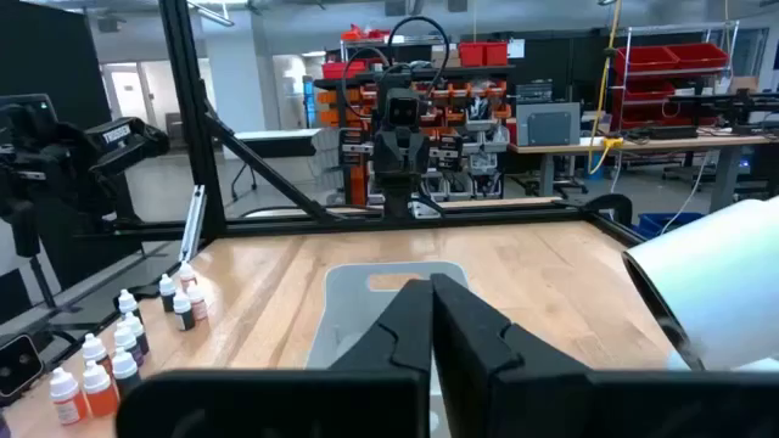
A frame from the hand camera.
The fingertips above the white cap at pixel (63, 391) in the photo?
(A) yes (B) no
(A)
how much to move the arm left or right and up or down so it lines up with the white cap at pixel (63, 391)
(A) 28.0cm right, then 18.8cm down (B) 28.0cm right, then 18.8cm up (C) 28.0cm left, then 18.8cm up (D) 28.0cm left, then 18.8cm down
(D)
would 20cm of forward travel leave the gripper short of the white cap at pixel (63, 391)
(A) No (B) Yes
(A)
